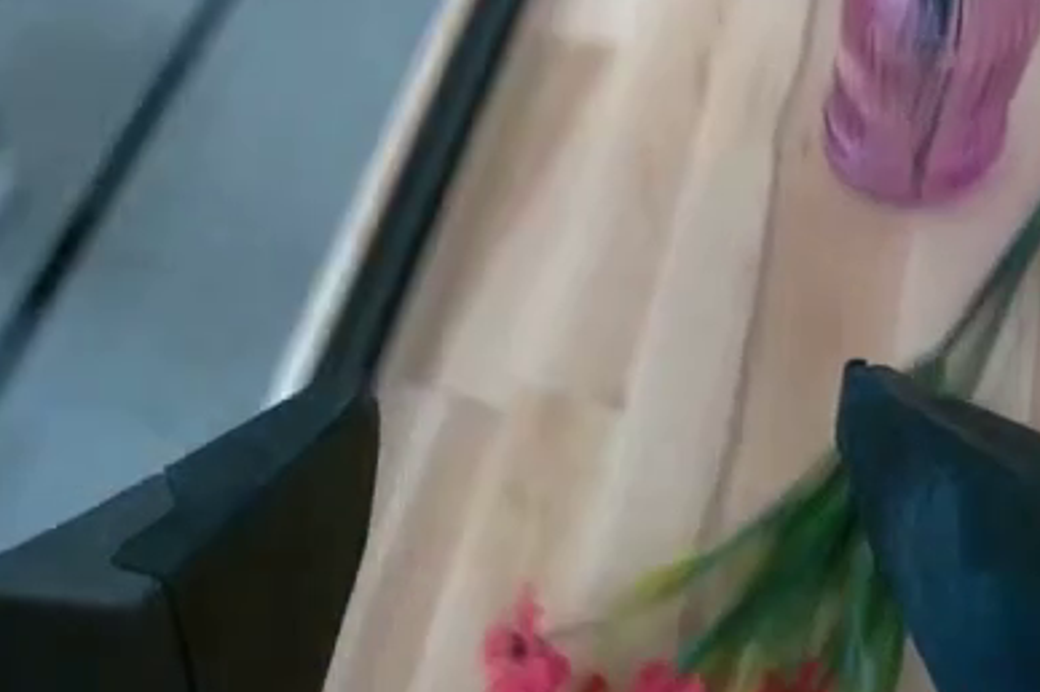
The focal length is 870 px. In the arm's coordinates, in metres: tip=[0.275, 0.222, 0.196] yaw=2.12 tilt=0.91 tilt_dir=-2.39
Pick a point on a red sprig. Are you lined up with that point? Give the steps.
Red sprig: at (813, 559)
Going straight down, the gripper lands at: (726, 607)
Error right in the image ≈ 0.028 m
Error up in the image ≈ 0.012 m
Image right, in the arm's axes = (cos(yaw), sin(yaw)) = (cos(2.12), sin(2.12)) = (-0.522, 0.853)
Image up, in the arm's axes = (-sin(yaw), cos(yaw)) = (-0.853, -0.522)
Move = error right × image right + error up × image up = 0.028 × (-0.522, 0.853) + 0.012 × (-0.853, -0.522) = (-0.025, 0.018) m
Goal = tip + move = (0.275, 0.222) + (-0.025, 0.018) = (0.250, 0.240) m
Length of the move = √((-0.025)² + 0.018²) = 0.031 m
Lined up (within 0.02 m)? 0.031 ≥ 0.02, so no
